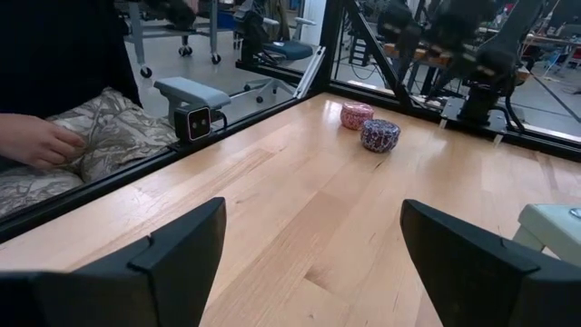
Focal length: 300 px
1. How far is the blue patterned holder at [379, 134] from my fingertips in millimeters? Return JSON.
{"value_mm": 392}
